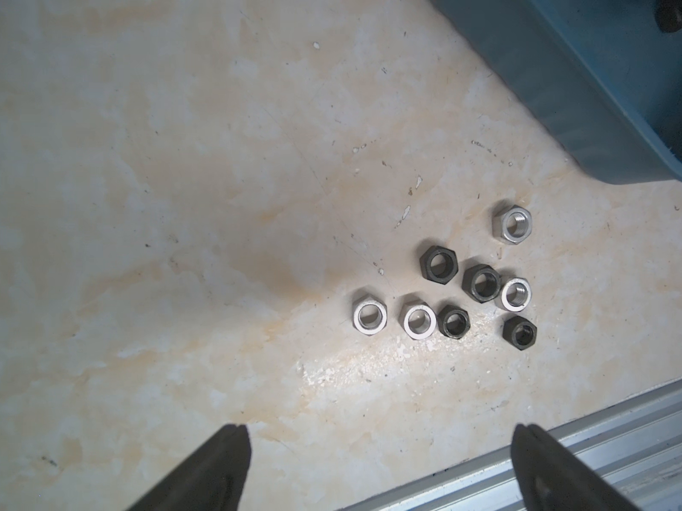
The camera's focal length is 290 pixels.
<question>what is distance of pixel (408, 223) to the camera
Write numbers in words.</question>
<answer>Twenty centimetres</answer>
<question>Checking: how far is pixel (137, 57) from my camera right now? Write numbers in words.</question>
<answer>Nineteen centimetres</answer>
<question>Please estimate how far pixel (137, 57) lies from pixel (645, 203). Write numbers in words.</question>
<answer>Thirty-six centimetres</answer>
<question>What's the z-distance of pixel (273, 409) from the camera? Write numbers in words.</question>
<answer>Twenty-one centimetres</answer>
<question>Tell me how far it is between pixel (552, 328) and pixel (408, 223). Write numbers in words.</question>
<answer>Fourteen centimetres</answer>
<question>What is the depth value of pixel (552, 328)? Write numbers in words.</question>
<answer>Twenty-one centimetres</answer>
